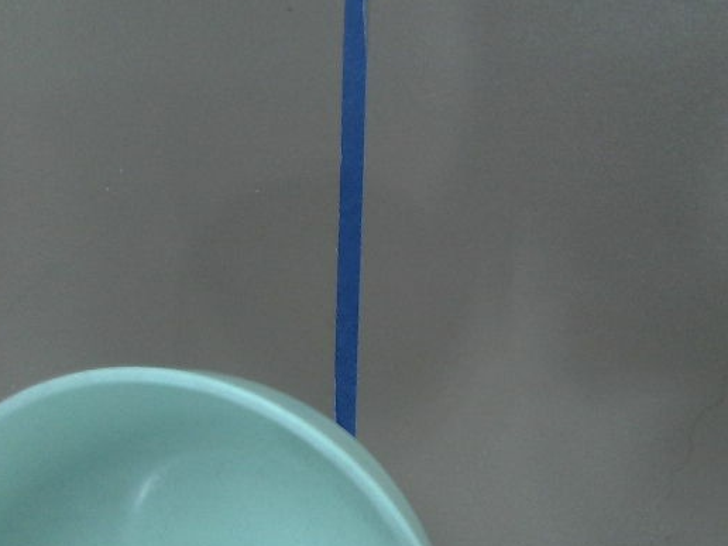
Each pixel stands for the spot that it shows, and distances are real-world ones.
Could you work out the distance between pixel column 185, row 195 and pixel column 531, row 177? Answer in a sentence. The straight-line distance between pixel column 185, row 195 and pixel column 531, row 177 is 5.9 in.
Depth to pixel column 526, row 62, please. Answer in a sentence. In camera coordinates, pixel column 526, row 62 has a depth of 9.1 in.
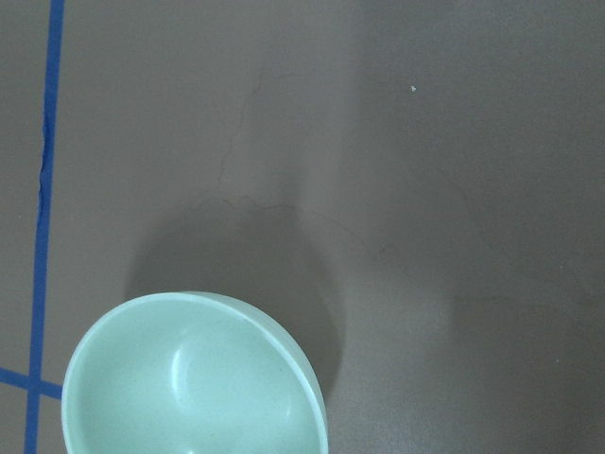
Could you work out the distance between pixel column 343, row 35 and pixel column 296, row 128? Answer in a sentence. The straight-line distance between pixel column 343, row 35 and pixel column 296, row 128 is 2.1 in.
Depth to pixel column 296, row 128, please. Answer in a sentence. In camera coordinates, pixel column 296, row 128 has a depth of 9.2 in.
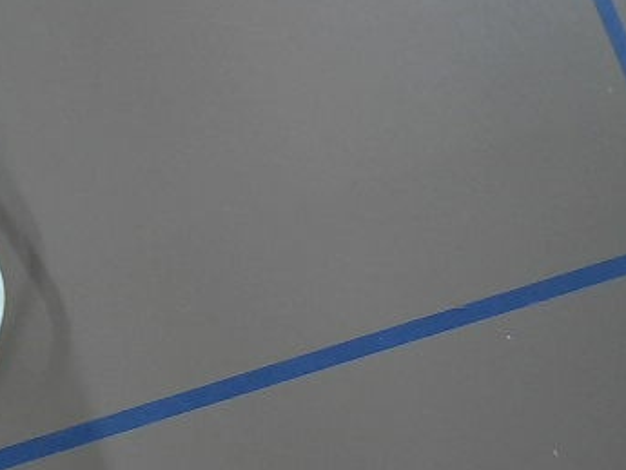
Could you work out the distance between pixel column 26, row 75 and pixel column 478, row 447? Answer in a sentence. The straight-line distance between pixel column 26, row 75 and pixel column 478, row 447 is 11.9 in.
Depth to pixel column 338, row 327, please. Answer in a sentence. In camera coordinates, pixel column 338, row 327 has a depth of 16.9 in.
